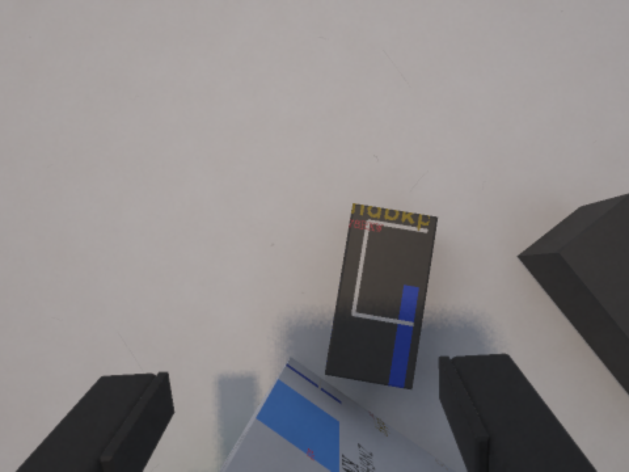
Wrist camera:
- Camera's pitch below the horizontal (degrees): 85
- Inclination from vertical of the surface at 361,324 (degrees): 90
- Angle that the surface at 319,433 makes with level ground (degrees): 90
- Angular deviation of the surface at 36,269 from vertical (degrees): 90
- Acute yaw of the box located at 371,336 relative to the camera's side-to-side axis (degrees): 80
